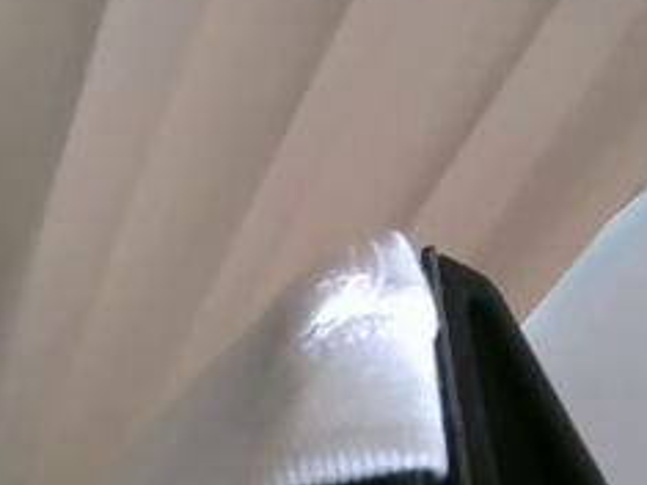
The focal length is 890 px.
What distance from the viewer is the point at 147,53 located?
736 mm

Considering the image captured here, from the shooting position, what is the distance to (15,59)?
28.62 inches

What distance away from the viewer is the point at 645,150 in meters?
1.002

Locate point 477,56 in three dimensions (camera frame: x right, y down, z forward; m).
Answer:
(0.145, -0.173, 0.849)

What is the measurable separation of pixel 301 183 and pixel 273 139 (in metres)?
0.070

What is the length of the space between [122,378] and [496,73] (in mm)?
544

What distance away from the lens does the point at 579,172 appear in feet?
3.335

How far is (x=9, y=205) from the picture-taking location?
0.811 m

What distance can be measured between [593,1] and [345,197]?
0.992ft

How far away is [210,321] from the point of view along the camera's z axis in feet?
3.303

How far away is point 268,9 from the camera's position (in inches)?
29.38

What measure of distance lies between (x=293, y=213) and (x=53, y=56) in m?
0.297

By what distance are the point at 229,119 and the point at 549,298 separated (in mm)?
538

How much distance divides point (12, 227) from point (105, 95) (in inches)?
6.66

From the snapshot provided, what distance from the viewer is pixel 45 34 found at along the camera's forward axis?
0.712 metres

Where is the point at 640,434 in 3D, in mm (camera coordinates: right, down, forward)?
(364, 220, 996)

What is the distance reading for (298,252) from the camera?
96.0 centimetres

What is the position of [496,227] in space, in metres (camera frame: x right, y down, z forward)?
(0.207, -0.017, 1.064)
